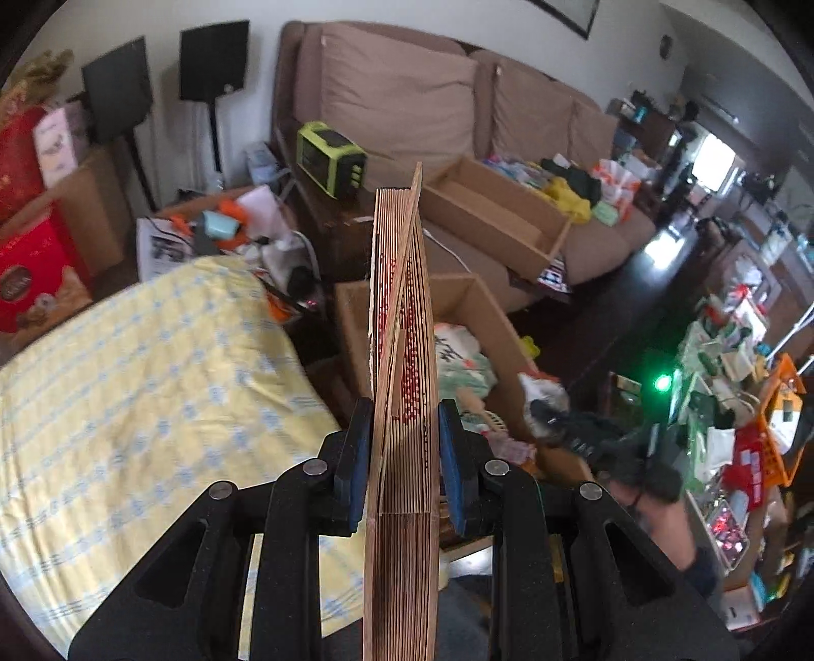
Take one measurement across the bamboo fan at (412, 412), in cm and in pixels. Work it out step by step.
True size: about 2.5 cm
Endpoints: (374, 411), (436, 413)
Size in the image = sqrt((436 - 374)^2 + (413 - 411)^2) = 62 px
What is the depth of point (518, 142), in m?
1.023
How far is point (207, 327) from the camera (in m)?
0.263
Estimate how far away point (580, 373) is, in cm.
109.1
